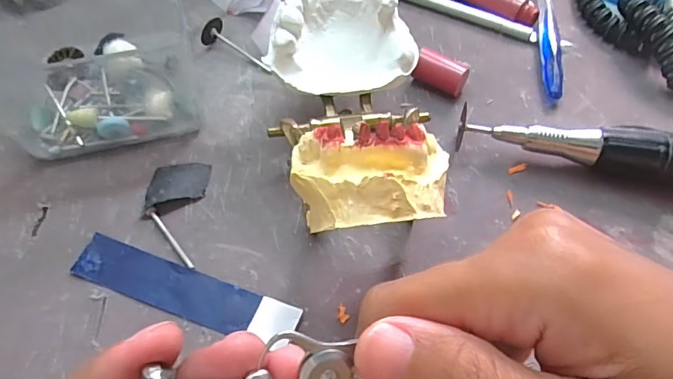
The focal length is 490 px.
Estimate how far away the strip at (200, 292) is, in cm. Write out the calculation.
Edge pixels: (83, 249), (295, 329)
True span ≈ 9.9 cm
Span in the image = sqrt((295 - 83)^2 + (329 - 249)^2) = 227 px
Depth = focal length * true span / span in the image = 490 * 9.9 / 227 = 21.4 cm
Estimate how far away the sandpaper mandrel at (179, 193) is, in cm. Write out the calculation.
Edge pixels: (205, 163), (187, 268)
True span ≈ 5.1 cm
Span in the image = sqrt((205 - 187)^2 + (268 - 163)^2) = 107 px
Depth = focal length * true span / span in the image = 490 * 5.1 / 107 = 23.4 cm
